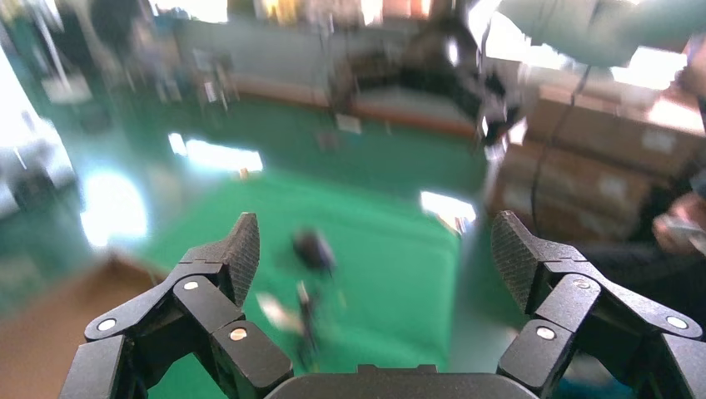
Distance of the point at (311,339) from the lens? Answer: Looking through the camera, the point at (311,339) is about 51.3 centimetres away.
